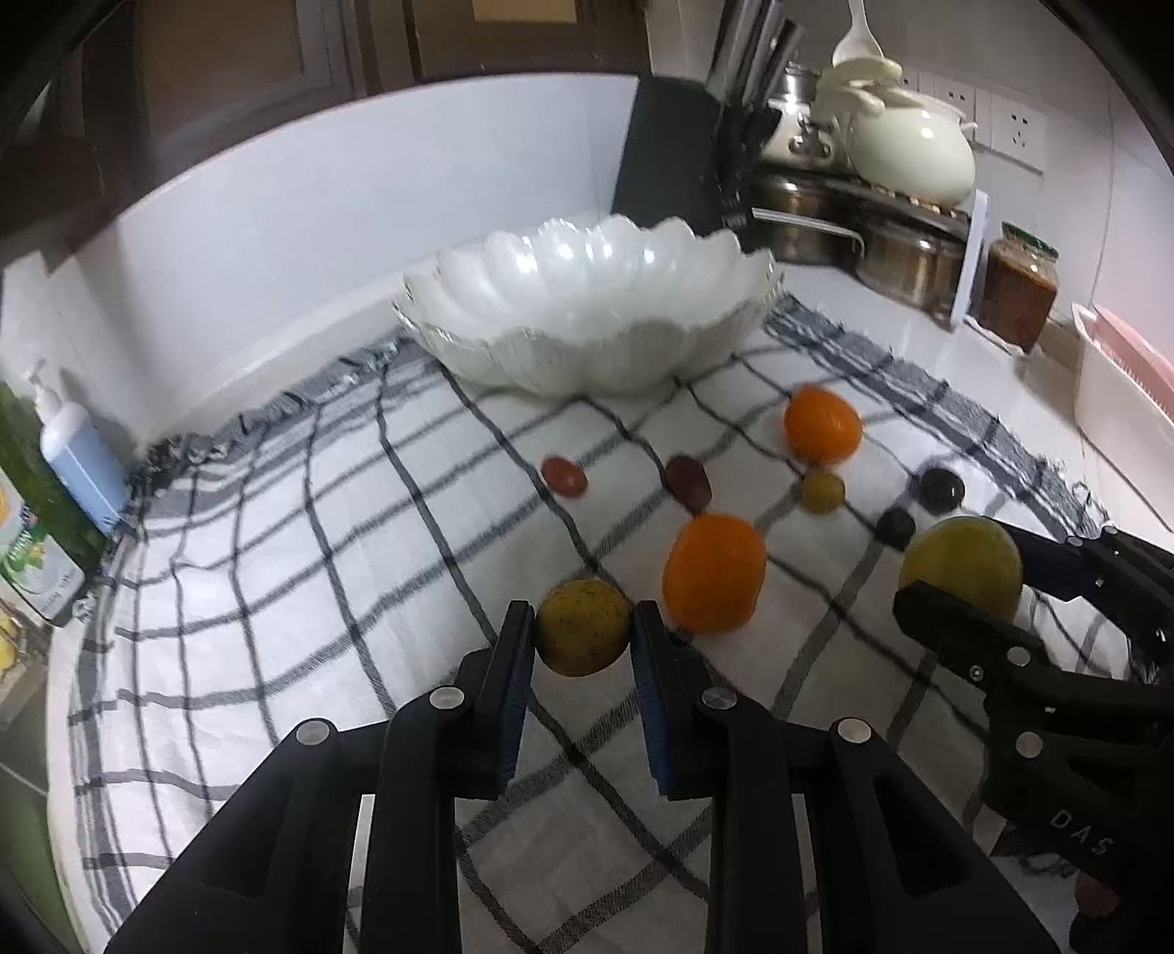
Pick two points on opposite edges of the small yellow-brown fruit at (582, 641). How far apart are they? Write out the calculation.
Actual size ≈ 2.7 cm
Edge pixels: (580, 677), (586, 577)
Apparent size = √((586 − 580)² + (677 − 577)²) = 100 px
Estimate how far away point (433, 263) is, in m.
0.394
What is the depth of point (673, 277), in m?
0.366
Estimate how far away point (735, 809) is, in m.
0.047
